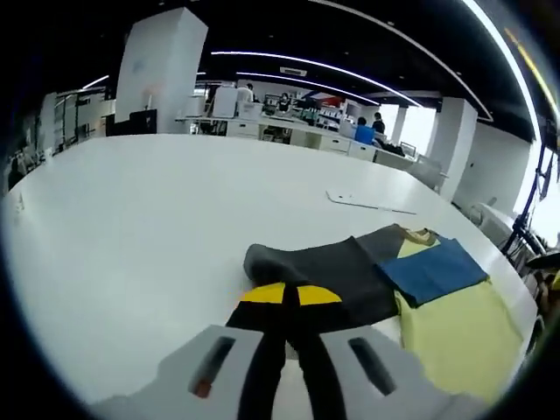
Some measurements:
1. How far away does the white table at pixel (130, 236) sit from the point where this was shot? (in centimetres) Tell me briefly.
Depth: 19.2 cm.
2. Which has more distance from the camera: the spot at pixel (255, 127) or the spot at pixel (343, 228)? Tell me briefly.
The spot at pixel (255, 127) sits farther back.
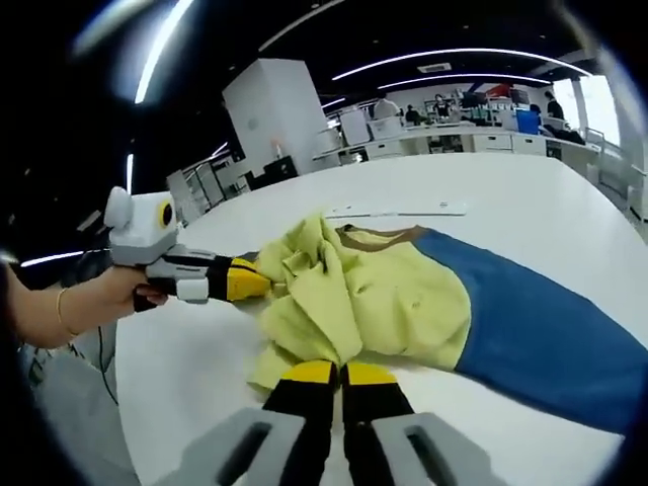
3. How far away does the long white strip at pixel (400, 213) sit from the point where this was shot? (in centimetres) Tell me briefly.
Depth: 35.4 cm.
4. Which has more distance from the camera: the white pillar at pixel (268, 106) or the crumpled yellow-green garment at pixel (354, 294)? Tell me briefly.
The white pillar sits farther back.
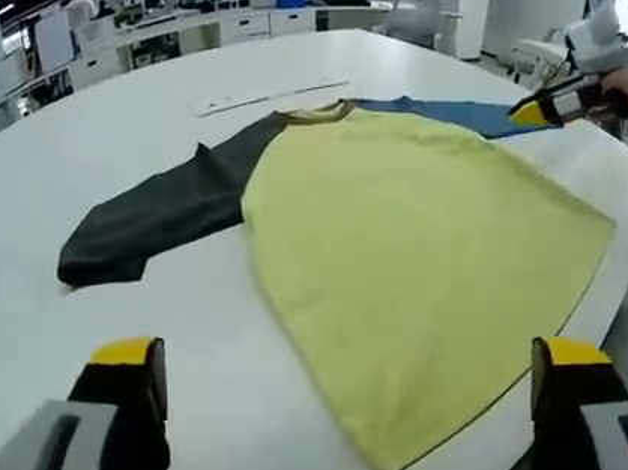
5. How far away does the spot at pixel (304, 239) sit from the point where this was shot? (in centimetres) Tell me briefly.
Depth: 27.1 cm.
6. Which has more distance from the camera: the spot at pixel (311, 406) or the spot at pixel (443, 102)? Tell me briefly.
The spot at pixel (443, 102) sits farther back.
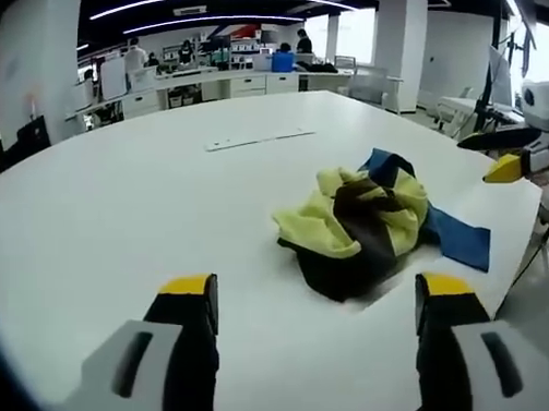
7. How far away does the spot at pixel (297, 23) sit from the point where this was shot? (in centimetres) Tell me briefly.
Depth: 513.0 cm.
8. Which has more distance from the camera: the spot at pixel (333, 0) or the large white worktop at pixel (117, 207)? Tell me briefly.
The spot at pixel (333, 0) sits farther back.
